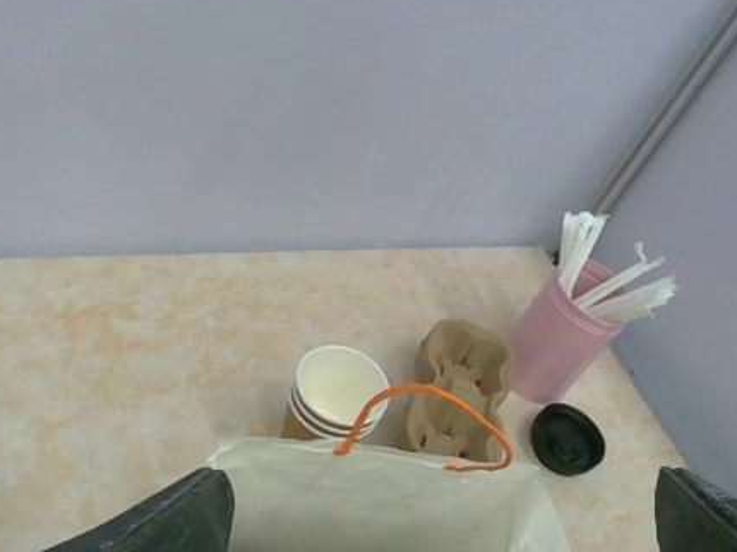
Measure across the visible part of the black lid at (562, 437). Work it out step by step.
Real size: about 9.0 cm
Endpoints: (539, 414), (592, 467)
Size in pixels = sqrt((592 - 539)^2 + (467 - 414)^2) = 75 px
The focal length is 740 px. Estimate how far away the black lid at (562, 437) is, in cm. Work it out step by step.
Depth = focal length * real size / size in pixels = 740 * 9.0 / 75 = 88.8 cm
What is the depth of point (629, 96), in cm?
97.8
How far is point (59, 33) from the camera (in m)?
0.604
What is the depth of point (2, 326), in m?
0.701
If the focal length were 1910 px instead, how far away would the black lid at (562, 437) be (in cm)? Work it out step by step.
Depth = focal length * real size / size in pixels = 1910 * 9.0 / 75 = 229.2 cm
